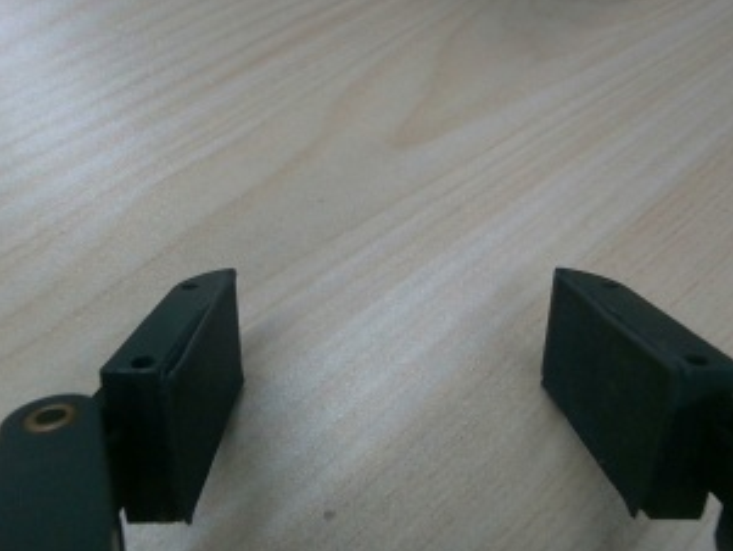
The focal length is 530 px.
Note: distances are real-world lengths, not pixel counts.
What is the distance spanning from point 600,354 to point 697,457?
0.018m

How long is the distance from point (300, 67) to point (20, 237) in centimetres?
8.8

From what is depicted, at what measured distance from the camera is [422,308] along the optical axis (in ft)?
0.385

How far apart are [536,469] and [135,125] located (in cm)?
13.0

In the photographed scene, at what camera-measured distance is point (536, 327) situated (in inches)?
4.57

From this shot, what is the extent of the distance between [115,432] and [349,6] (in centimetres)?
15.4

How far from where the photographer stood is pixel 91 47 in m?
0.157

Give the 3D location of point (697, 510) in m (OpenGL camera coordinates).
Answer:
(0.044, -0.031, -0.070)

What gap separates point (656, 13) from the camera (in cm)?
17.5

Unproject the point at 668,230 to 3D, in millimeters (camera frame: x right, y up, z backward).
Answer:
(74, 11, -131)

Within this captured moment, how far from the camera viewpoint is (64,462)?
2.18 inches

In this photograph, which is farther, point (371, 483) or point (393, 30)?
point (393, 30)

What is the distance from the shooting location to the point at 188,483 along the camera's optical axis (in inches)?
2.79

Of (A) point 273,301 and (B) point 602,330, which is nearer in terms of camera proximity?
(B) point 602,330

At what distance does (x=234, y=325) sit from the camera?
0.089 m

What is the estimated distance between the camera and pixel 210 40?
0.161m

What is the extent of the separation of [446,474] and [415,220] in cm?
5.9

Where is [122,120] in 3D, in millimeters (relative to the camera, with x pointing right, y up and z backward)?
(-67, 42, -143)

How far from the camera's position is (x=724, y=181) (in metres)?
0.140

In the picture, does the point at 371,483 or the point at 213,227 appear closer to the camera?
the point at 371,483

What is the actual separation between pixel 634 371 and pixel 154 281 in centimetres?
9.7

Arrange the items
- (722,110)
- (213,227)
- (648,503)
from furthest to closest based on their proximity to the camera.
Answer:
(722,110) > (213,227) > (648,503)

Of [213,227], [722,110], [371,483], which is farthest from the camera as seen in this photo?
[722,110]
